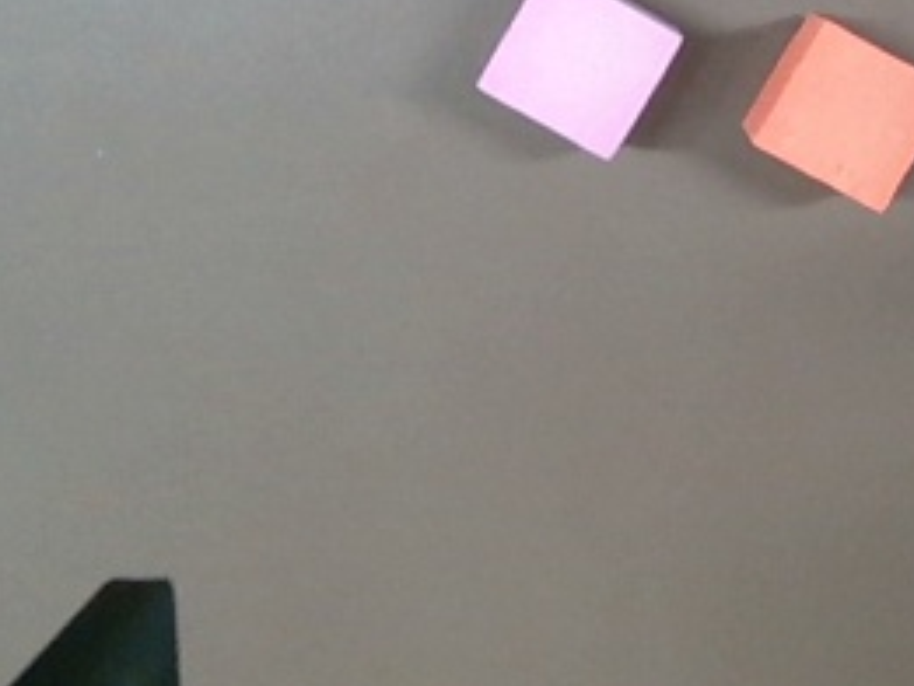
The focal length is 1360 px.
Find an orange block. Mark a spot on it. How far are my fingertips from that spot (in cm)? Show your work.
Where the fingertips would meet: pixel (577, 664), depth ≈ 16.4 cm
Orange block: pixel (842, 110), depth ≈ 55.8 cm
Forward = object depth − fingertip depth = 55.8 − 16.4 = 39.4 cm
Right of the fingertips ≈ 8.4 cm
Down from the fingertips ≈ -7.9 cm
Straight-line distance = √(forward² + right² + down²) = √(39.4² + 8.4² + (-7.9)²) = 41.1 cm
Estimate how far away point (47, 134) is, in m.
0.615
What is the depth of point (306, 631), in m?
0.654
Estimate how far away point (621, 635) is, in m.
0.656
